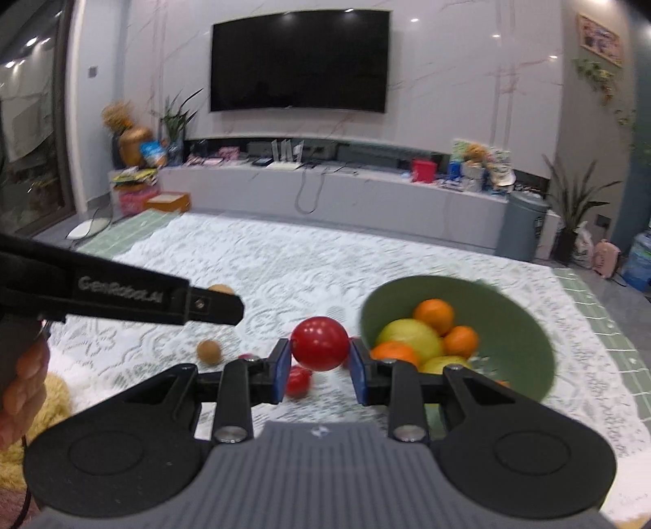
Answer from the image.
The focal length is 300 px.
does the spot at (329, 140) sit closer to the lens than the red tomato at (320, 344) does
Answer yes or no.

no

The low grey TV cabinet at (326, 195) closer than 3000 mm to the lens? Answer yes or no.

yes

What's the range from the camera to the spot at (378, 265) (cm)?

Its depth is about 52.8 cm.

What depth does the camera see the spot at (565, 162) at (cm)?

Roughly 146.9 cm from the viewpoint.

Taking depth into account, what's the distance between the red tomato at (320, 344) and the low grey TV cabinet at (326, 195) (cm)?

~173.1 cm

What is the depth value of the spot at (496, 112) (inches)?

The depth is 59.3 in.

